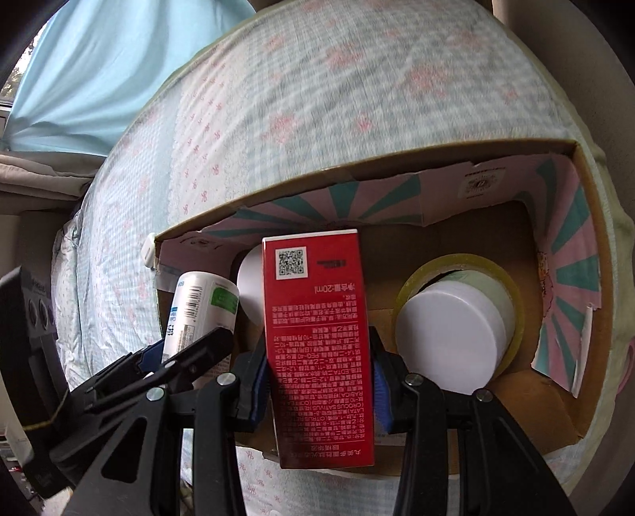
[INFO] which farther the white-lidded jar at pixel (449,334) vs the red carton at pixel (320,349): white-lidded jar
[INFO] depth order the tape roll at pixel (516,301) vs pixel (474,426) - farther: tape roll at pixel (516,301)
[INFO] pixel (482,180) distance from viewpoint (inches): 4.2
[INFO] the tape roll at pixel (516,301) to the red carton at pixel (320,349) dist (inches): 5.0
